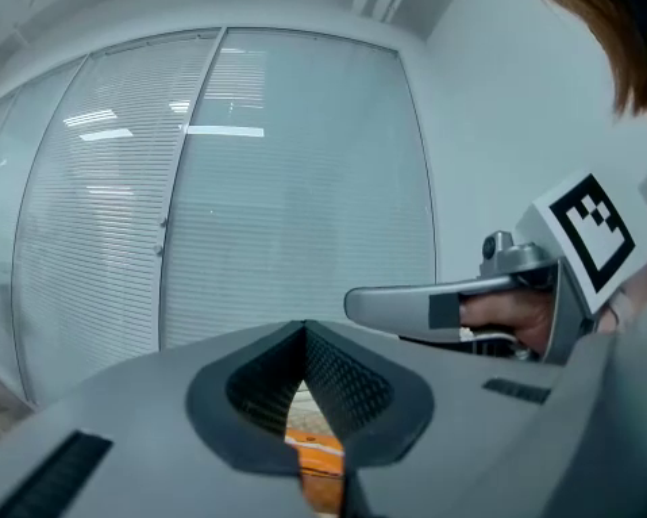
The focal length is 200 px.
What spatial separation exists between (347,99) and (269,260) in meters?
0.828

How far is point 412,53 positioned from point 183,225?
170.2 cm

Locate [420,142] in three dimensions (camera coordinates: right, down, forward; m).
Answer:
(0.498, -0.558, 0.864)

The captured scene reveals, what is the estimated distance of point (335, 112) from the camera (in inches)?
30.36

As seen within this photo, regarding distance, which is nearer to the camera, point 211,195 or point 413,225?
point 211,195

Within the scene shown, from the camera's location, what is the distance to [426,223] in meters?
0.847

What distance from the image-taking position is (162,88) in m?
0.591

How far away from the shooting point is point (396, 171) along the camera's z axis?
826mm

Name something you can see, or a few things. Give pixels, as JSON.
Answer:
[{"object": "orange packet", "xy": [320, 461]}]

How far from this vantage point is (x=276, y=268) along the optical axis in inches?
28.11

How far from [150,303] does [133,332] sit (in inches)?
6.08

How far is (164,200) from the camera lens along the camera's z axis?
2.008ft

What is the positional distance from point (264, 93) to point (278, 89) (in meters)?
0.074

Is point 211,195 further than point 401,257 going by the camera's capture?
No

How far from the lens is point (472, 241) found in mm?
822

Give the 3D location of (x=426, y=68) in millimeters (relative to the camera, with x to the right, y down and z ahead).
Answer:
(715, -1199, 914)

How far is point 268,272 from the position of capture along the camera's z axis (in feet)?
2.323
